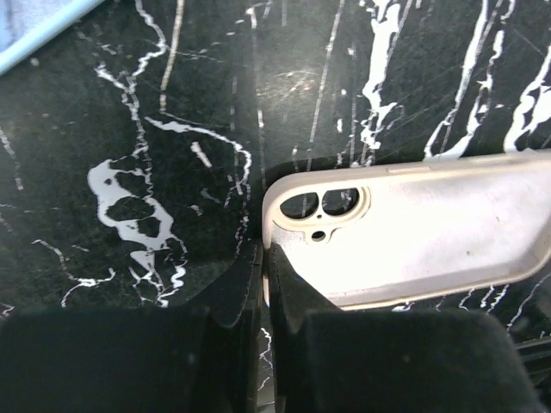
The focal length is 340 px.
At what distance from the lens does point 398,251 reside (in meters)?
0.166

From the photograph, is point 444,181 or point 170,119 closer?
point 170,119

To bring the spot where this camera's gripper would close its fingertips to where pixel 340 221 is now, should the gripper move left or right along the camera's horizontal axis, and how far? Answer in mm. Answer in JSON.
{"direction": "right", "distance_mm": 33}

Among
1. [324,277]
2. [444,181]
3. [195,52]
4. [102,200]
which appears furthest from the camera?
[324,277]

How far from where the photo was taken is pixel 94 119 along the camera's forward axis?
4.21 inches

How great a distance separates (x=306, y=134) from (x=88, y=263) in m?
0.103

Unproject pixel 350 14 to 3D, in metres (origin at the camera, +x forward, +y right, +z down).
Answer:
(0.104, 0.025, -0.061)

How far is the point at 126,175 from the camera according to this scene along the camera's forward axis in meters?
0.120

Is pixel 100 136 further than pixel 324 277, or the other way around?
pixel 324 277

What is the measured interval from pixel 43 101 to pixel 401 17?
0.377 ft

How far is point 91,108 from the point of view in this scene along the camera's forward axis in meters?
0.105

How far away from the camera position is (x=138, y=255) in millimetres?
142

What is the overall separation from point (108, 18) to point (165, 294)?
11.4cm

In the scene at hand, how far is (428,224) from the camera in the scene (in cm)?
15.9

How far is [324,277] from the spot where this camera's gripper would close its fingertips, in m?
0.037

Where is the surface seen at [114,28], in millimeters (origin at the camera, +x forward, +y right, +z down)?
(94, -44, -51)

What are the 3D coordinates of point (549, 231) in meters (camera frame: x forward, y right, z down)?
(0.179, 0.150, 0.012)

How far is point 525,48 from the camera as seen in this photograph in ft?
0.399

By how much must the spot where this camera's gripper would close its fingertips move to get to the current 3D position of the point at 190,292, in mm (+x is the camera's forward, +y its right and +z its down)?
(11, -35, 22)

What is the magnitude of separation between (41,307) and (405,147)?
0.171 m

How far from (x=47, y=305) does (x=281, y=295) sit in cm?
12.0

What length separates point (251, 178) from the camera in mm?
131

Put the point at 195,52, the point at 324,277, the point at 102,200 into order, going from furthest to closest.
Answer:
1. the point at 324,277
2. the point at 102,200
3. the point at 195,52

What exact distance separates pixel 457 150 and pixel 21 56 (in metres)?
0.157

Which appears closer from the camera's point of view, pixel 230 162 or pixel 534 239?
pixel 230 162

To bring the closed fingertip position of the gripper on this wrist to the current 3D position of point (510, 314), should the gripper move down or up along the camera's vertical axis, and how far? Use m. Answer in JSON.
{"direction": "down", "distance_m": 0.056}

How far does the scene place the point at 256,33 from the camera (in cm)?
10.2
